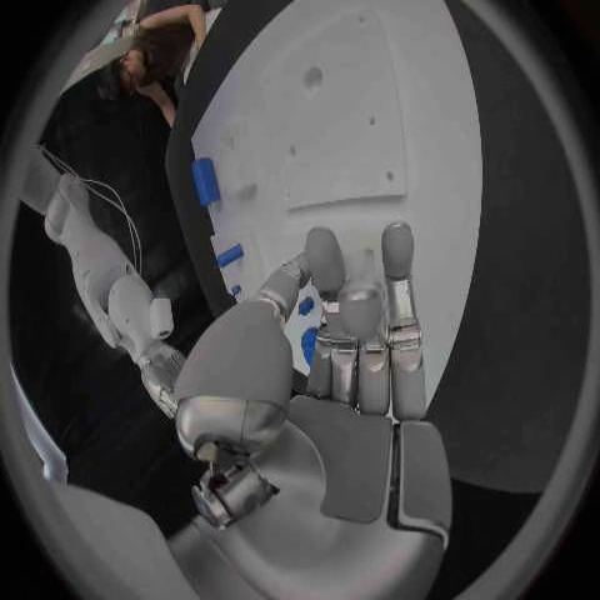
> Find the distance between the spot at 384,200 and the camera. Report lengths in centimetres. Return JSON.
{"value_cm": 10.1}
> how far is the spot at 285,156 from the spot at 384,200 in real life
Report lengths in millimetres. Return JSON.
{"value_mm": 90}
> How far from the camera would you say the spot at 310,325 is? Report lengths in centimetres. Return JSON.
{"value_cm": 21.9}
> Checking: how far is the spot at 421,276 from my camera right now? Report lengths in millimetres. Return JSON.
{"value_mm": 105}
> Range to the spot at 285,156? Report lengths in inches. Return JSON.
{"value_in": 5.1}
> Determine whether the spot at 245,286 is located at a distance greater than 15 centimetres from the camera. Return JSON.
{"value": true}
